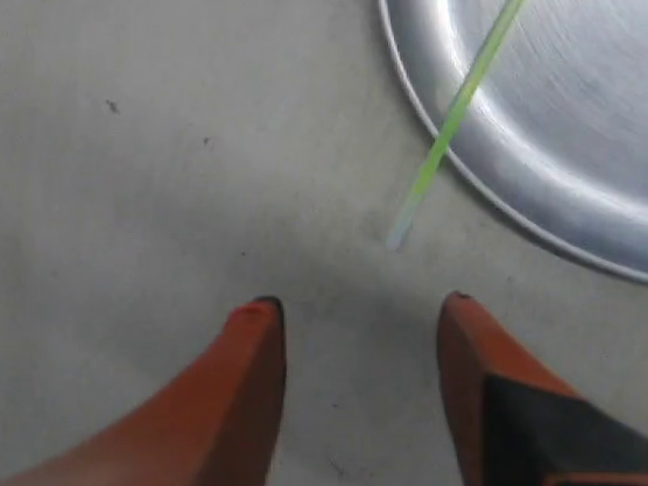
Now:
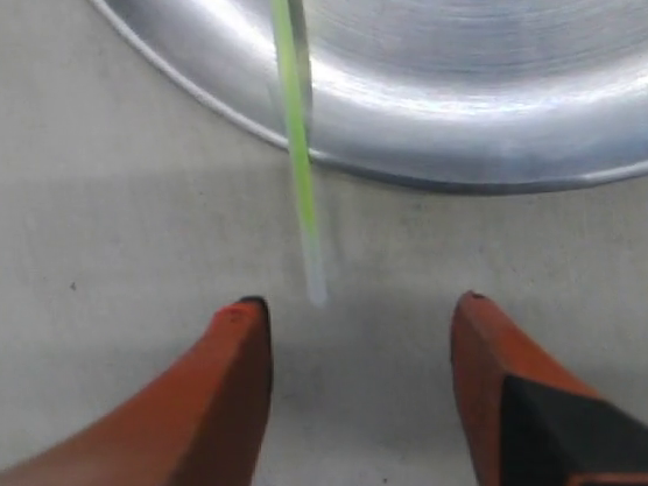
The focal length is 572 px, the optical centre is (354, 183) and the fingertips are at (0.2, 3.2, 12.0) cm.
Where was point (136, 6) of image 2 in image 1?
out of view
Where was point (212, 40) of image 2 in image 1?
[428, 43]
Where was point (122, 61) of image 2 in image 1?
[354, 17]
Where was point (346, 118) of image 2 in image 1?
[475, 138]
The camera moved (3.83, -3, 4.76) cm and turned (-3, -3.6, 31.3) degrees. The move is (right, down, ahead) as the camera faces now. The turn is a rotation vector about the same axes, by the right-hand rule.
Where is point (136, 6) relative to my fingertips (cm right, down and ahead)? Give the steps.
In image 1: out of view, so can't triangulate
Estimated depth ≈ 13.2 cm
Right of the camera = (x − centre x) × depth / focal length = (136 − 354) × 13.2 / 572 = -5.0 cm
Down from the camera = (y − centre y) × depth / focal length = (6 − 183) × 13.2 / 572 = -4.1 cm
Offset = (right, down, depth) − fingertips = (-5.0, -4.1, 13.2) − (0.2, 3.2, 12.0) = (-5.2, -7.3, 1.2) cm
Between the fingers? no
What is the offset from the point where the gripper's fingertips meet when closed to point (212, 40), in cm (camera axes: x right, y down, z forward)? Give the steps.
In image 1: (428, 43)
Lens distortion: small
Without the rotation = (428, 43) rotated by (3, 3.6, -31.3) degrees = (371, -17)
Shift in x = 371 − 212 = 159 px
Pixels from centre = 371 − 354 = 17 px
Depth = (focal length × move right − pixels from centre × move ahead) / shift = (572 × 3.83 − 17 × 4.76) / 159 = (2190.76 − 80.92) / 159 = 2109.84 / 159 = 13.3 cm
Right of the camera = (x − centre x) × depth / focal length = (212 − 354) × 13.3 / 572 = -3.3 cm
Down from the camera = (y − centre y) × depth / focal length = (40 − 183) × 13.3 / 572 = -3.3 cm
Offset = (right, down, depth) − fingertips = (-3.3, -3.3, 13.3) − (0.2, 3.2, 12.0) = (-3.5, -6.5, 1.3) cm
Between the fingers? no
